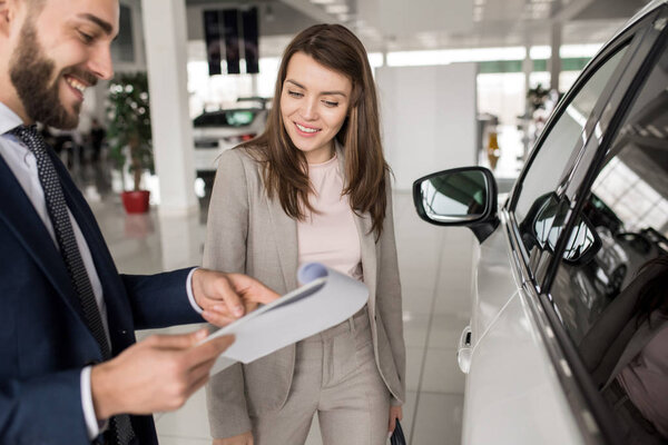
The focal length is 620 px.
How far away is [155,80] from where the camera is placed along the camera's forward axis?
8.05 m

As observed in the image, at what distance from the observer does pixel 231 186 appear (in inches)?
54.4

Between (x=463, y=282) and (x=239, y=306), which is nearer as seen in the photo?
(x=239, y=306)

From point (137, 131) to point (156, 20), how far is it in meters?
1.48

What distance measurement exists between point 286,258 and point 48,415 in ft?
2.48

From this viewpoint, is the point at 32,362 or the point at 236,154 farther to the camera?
the point at 236,154

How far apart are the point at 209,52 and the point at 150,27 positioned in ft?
13.7

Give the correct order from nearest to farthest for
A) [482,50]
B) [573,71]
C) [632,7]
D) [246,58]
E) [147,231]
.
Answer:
[147,231], [246,58], [632,7], [573,71], [482,50]

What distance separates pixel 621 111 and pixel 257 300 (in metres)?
0.66

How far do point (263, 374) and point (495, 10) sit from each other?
16838 millimetres

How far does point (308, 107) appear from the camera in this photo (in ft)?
4.61

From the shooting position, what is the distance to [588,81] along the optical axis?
59.2 inches

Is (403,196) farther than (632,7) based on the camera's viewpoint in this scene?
No

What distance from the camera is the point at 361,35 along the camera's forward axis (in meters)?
18.6

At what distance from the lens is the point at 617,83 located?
1.06 metres

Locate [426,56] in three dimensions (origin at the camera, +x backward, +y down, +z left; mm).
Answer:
(-27875, -7541, -4212)

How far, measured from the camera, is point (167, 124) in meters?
8.11

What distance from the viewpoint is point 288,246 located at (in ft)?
4.59

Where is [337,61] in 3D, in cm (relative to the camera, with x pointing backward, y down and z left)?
(-141, -37, -1)

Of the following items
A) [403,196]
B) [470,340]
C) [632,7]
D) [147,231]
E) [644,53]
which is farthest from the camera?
[632,7]

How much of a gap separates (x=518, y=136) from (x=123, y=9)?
1334cm

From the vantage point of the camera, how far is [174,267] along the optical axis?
5629 millimetres

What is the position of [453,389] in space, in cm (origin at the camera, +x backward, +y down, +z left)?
(-304, 83, -59)
